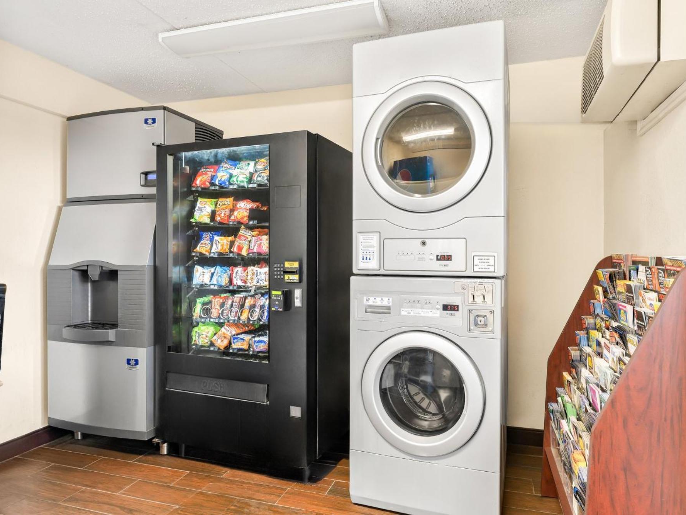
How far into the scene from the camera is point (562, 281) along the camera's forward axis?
2716 millimetres

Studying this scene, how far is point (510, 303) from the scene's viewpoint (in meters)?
2.81

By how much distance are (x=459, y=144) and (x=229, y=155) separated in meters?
1.37

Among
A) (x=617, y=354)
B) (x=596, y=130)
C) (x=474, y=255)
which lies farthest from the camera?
(x=596, y=130)

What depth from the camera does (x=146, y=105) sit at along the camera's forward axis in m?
3.68

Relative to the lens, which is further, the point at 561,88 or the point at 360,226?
the point at 561,88

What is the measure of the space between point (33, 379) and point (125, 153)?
5.06 feet

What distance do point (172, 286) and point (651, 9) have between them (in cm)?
256

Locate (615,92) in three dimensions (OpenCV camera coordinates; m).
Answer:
(1.07, -0.65, 1.70)

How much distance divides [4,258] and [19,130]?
0.79m

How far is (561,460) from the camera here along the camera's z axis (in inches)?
71.4

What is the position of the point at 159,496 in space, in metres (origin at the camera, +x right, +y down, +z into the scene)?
(-0.91, 1.18, 2.23)

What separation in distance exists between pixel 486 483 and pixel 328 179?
167 cm

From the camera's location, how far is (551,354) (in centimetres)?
216

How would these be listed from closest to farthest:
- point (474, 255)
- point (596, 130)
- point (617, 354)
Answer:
point (617, 354) → point (474, 255) → point (596, 130)

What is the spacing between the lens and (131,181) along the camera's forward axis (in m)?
2.85

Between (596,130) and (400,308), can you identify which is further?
(596,130)

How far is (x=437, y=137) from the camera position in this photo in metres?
1.99

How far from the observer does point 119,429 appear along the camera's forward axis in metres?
2.71

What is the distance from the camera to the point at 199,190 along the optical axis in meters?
2.73

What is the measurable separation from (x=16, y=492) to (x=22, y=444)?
1.76 ft

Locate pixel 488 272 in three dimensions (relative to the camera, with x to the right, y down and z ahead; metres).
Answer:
(0.62, 0.06, 1.88)

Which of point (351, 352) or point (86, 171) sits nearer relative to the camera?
point (351, 352)
